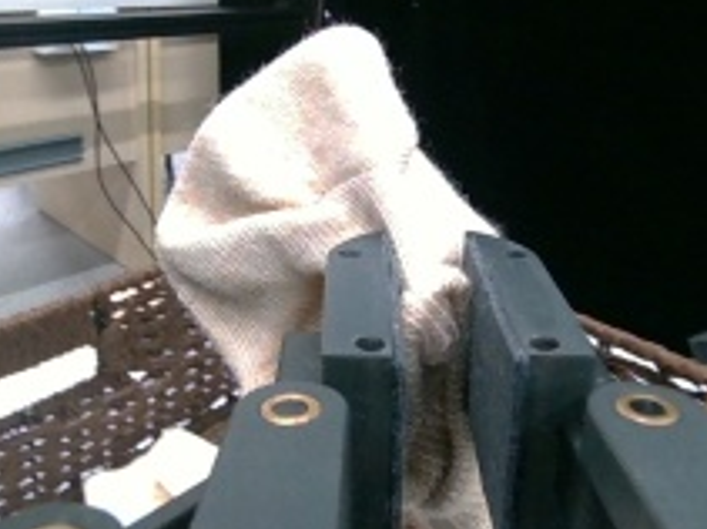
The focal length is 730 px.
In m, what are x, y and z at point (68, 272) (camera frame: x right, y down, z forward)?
(-0.733, 0.022, 1.867)

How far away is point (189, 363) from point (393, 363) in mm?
351

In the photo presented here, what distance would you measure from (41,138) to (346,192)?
5.347ft

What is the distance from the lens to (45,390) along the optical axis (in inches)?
13.86

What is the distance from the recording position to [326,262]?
0.315 ft

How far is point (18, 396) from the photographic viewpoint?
1.121ft

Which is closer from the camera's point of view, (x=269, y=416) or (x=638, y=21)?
(x=269, y=416)

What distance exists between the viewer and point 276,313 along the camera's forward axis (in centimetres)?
11.1

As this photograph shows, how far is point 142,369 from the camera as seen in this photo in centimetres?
39.1

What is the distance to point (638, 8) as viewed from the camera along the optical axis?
119.7 cm

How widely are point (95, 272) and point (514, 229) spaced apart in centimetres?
107.0

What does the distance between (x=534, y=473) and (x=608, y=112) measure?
4.295 ft

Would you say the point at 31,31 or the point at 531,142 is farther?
the point at 531,142

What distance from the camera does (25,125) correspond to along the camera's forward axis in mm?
1532

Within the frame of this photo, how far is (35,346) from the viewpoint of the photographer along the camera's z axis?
0.338 m

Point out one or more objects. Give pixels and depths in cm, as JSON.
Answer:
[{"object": "beige sock", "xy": [313, 209], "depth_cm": 10.8}]

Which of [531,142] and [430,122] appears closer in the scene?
[531,142]

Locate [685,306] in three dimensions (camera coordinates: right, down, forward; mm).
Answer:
(577, 73, 1263)
